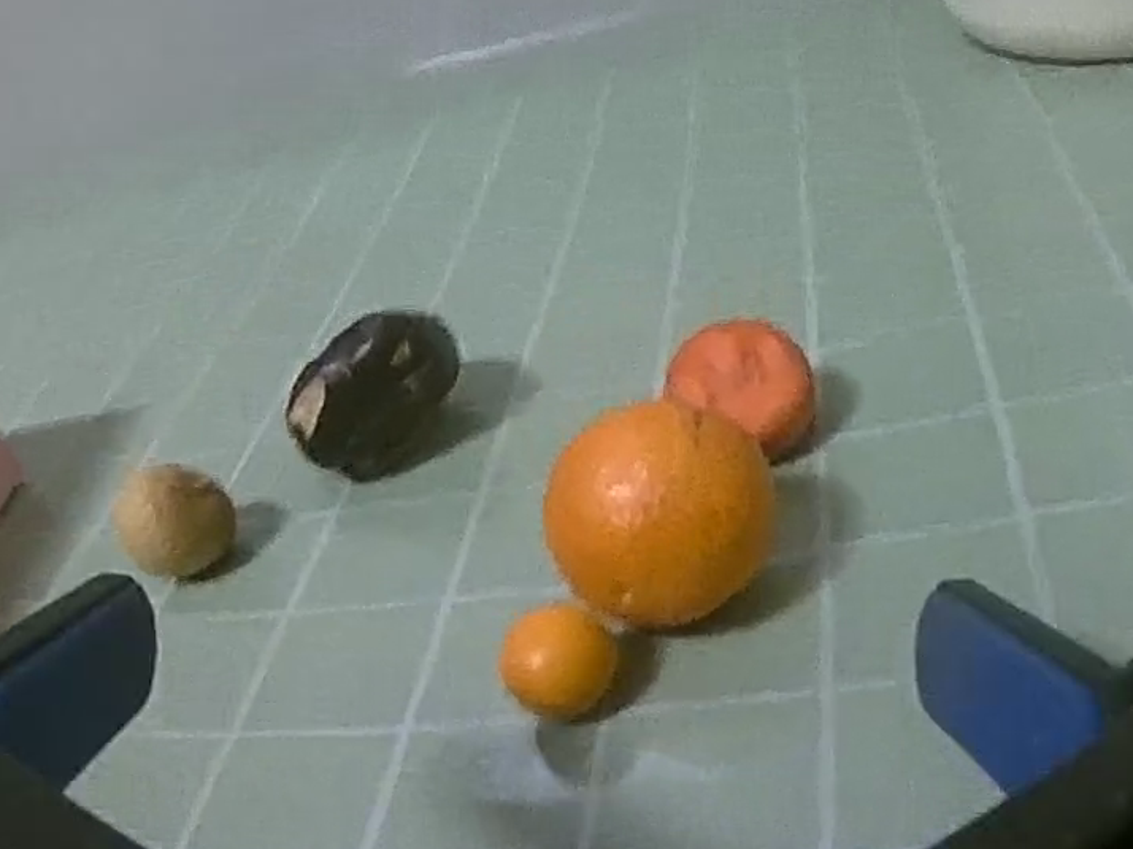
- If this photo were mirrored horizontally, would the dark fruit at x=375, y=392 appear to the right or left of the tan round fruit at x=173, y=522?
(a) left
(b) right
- a
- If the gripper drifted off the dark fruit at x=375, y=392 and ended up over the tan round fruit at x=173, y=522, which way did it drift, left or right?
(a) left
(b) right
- a
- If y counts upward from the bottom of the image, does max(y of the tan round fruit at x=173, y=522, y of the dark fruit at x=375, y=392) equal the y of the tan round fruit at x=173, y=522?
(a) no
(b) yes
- a
